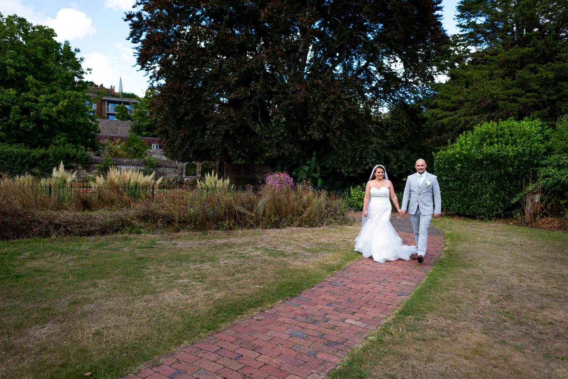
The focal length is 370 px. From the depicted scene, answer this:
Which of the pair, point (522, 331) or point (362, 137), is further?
point (362, 137)

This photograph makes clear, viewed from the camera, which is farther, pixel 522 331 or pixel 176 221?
pixel 176 221

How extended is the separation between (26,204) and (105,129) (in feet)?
177

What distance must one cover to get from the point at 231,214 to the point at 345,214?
4229mm

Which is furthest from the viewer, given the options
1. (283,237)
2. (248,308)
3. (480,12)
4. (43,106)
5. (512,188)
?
(43,106)

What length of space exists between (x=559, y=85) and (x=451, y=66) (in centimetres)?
542

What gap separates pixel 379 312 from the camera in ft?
14.5

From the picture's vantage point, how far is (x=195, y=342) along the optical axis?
3500mm

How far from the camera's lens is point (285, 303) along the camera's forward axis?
465cm

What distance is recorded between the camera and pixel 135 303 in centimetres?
438

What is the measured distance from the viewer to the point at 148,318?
3.96 metres

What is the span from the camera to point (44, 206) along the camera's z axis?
9797 millimetres

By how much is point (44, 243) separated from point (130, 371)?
570 centimetres

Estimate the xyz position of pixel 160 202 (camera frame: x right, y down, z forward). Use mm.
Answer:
(-3320, 340, 10086)

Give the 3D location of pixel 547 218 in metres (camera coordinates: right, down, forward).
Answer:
(8.27, 0.89, 11.70)

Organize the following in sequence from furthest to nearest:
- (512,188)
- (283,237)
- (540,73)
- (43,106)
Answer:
(43,106) > (540,73) > (512,188) > (283,237)

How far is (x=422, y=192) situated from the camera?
6883 millimetres

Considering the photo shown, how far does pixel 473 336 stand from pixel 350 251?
415 centimetres

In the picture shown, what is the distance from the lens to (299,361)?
320cm

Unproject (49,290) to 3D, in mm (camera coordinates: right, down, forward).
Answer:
(-2973, 1278, 4730)

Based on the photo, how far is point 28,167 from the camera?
2341cm

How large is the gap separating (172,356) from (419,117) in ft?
68.2

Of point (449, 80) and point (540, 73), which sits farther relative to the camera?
point (449, 80)
